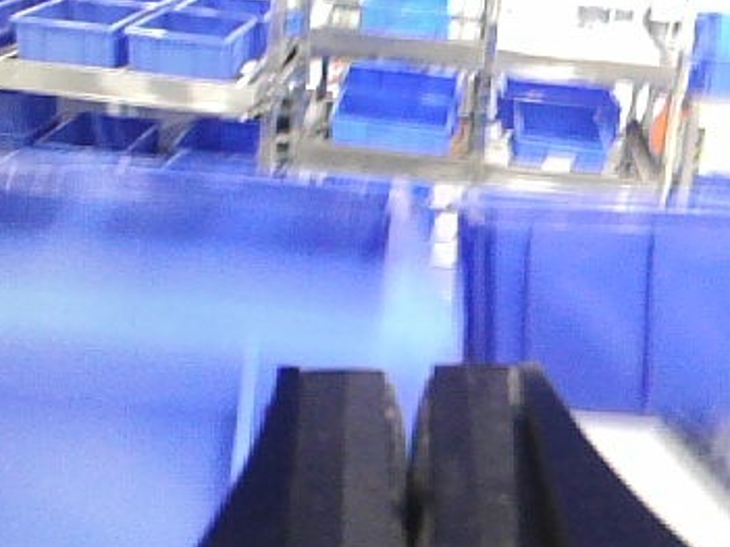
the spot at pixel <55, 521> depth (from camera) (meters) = 0.294
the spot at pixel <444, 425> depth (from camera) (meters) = 0.106
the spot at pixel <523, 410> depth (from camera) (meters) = 0.108
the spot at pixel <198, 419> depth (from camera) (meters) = 0.283
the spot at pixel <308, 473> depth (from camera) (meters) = 0.096
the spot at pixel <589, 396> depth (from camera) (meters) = 0.800
